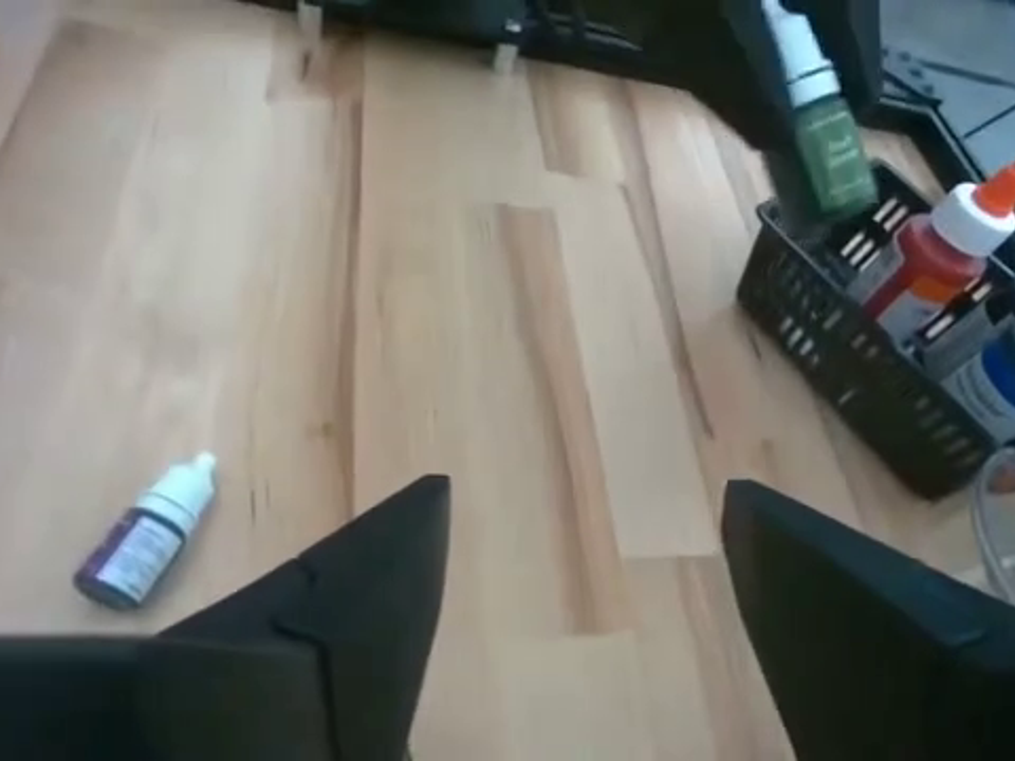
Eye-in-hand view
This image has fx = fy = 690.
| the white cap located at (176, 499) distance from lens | 19.8 centimetres |
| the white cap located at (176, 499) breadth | 1.5 centimetres |
